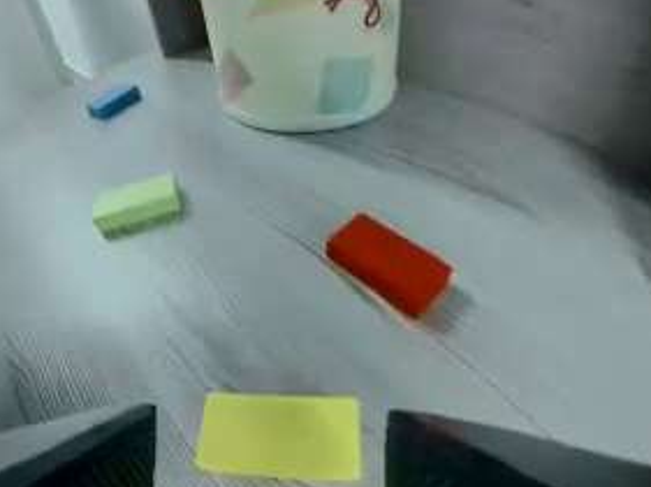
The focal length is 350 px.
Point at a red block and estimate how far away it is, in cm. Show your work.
Position in the image: (390, 260)
Endpoints: (341, 229), (438, 297)
Span in pixels = sqrt((438 - 341)**2 + (297 - 229)**2) = 118 px
True span ~ 6.1 cm
Depth = focal length * true span / span in pixels = 350 * 6.1 / 118 = 18.1 cm
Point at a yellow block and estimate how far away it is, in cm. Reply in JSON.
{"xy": [279, 437], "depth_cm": 11.8}
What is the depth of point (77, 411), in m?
0.15
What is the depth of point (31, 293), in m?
0.20
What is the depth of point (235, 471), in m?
0.11
